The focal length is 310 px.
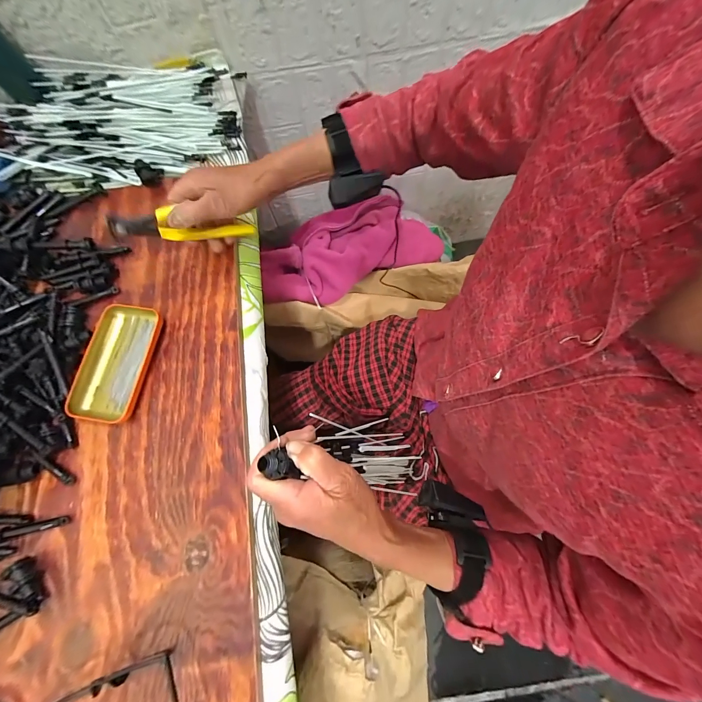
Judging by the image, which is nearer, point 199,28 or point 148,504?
point 148,504

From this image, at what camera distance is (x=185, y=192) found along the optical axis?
35.7 centimetres

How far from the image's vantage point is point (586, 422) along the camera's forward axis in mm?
172

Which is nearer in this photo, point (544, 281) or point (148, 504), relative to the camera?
point (544, 281)

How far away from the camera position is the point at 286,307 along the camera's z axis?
761 mm

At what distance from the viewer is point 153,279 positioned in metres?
0.430

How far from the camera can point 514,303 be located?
0.220 meters

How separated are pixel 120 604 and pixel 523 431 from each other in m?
0.428

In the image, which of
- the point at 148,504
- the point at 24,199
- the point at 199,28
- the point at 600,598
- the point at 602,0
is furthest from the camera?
the point at 199,28

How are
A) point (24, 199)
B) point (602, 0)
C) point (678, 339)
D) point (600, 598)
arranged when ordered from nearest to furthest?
point (678, 339), point (602, 0), point (600, 598), point (24, 199)

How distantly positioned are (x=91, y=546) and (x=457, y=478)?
0.456 meters

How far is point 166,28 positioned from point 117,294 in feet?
1.584

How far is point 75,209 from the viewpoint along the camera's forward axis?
0.472 meters

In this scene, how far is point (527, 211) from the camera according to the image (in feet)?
0.686

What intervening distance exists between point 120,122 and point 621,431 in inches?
27.42

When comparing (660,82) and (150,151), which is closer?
(660,82)

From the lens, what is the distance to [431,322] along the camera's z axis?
50.8 cm

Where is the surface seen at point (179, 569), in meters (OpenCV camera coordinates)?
(-0.182, 0.232, 0.325)

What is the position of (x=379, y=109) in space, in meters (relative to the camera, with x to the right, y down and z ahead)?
(0.032, -0.269, 0.342)

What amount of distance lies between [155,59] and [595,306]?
80.8 centimetres

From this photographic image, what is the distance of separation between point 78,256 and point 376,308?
0.586 meters

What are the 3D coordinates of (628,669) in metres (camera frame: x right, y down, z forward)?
(0.204, 0.235, 0.227)

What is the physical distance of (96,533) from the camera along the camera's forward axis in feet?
1.117
